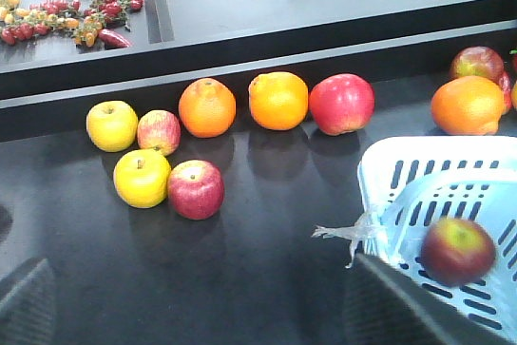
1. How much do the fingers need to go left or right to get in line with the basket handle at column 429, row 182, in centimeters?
right 19.3
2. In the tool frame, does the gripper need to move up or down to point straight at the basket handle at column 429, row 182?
down
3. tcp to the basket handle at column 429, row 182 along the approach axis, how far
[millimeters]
257
